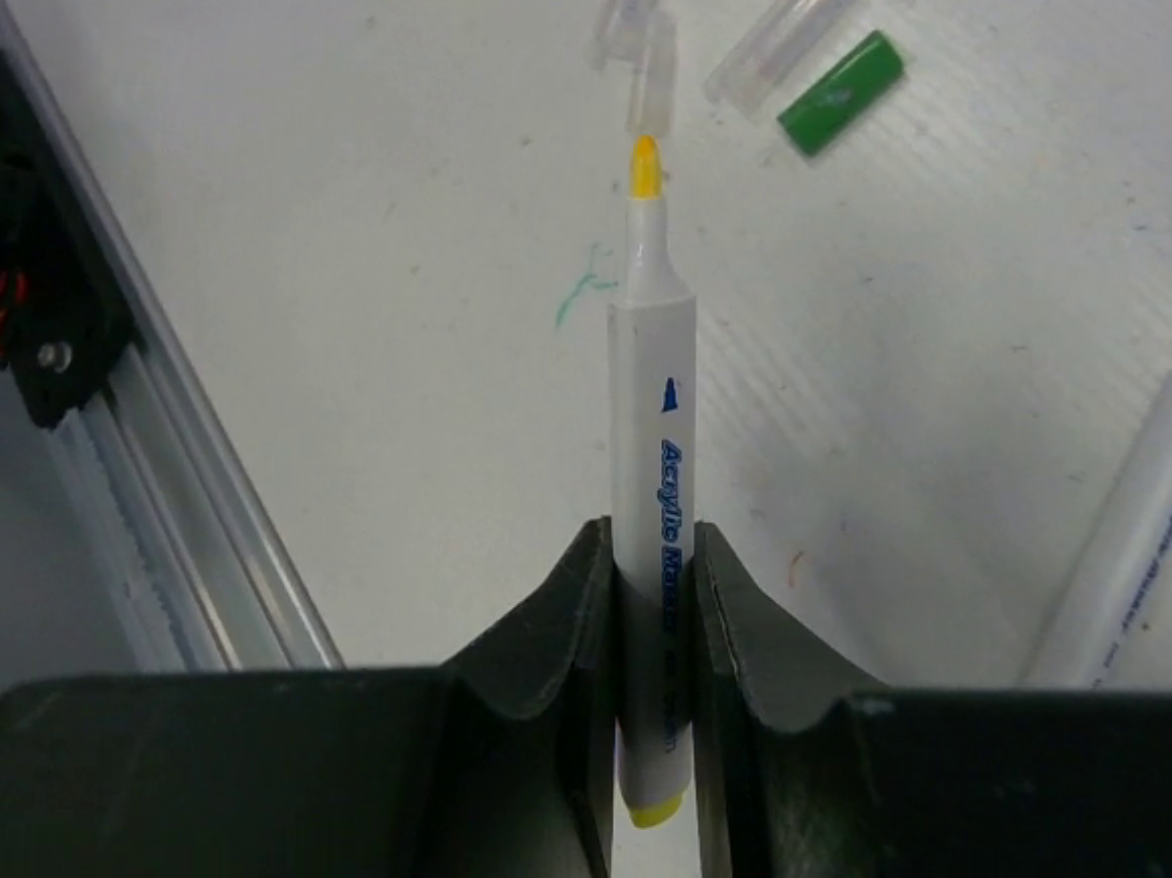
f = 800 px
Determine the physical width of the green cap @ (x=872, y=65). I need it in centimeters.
1.2 cm.
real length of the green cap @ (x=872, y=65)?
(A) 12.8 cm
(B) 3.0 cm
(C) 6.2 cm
B
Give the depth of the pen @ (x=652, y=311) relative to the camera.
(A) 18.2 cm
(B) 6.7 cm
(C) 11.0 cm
C
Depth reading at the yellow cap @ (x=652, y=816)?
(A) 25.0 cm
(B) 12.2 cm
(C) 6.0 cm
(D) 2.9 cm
B
